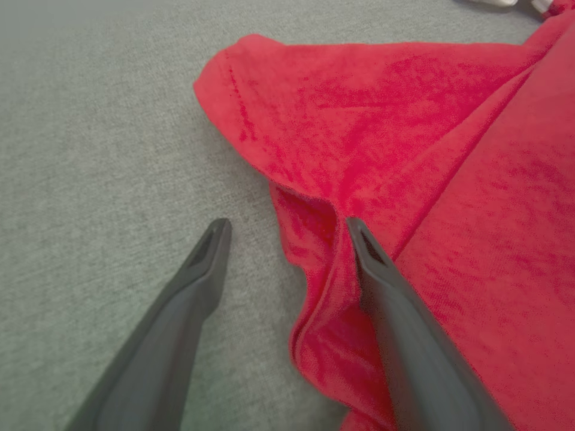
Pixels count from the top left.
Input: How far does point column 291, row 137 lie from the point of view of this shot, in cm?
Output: Approximately 11.5 cm
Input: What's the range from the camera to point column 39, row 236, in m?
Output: Approximately 0.107 m
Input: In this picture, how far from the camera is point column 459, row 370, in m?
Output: Approximately 0.057 m
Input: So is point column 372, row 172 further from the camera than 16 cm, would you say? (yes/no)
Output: No
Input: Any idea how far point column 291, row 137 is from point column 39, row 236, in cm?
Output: Approximately 9.9 cm
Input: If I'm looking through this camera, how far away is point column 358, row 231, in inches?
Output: Approximately 3.7 in
